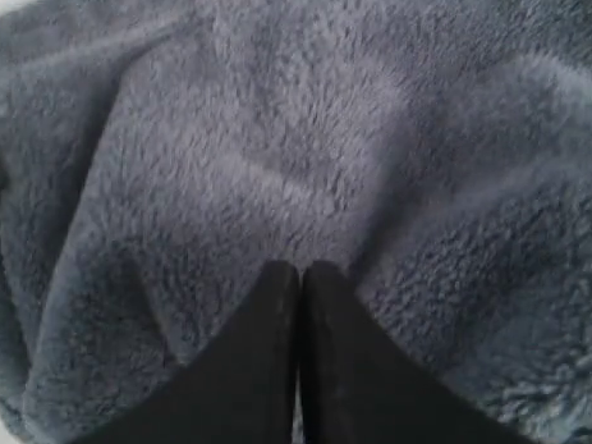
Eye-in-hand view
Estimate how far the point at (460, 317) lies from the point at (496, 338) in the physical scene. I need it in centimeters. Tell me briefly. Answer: Approximately 1 centimetre.
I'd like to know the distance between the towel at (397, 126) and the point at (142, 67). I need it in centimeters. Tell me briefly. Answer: About 8 centimetres, straight-line.
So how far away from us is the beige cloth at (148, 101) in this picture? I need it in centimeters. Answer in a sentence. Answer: I'd need a view that shows the beige cloth, and this one doesn't.
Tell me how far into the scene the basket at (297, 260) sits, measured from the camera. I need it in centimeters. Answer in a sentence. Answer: I can't find the basket in this picture.
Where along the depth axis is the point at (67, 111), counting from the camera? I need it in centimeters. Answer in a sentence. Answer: It's about 19 centimetres away.
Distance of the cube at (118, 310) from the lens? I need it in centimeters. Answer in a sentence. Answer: The camera can't see the cube from here.
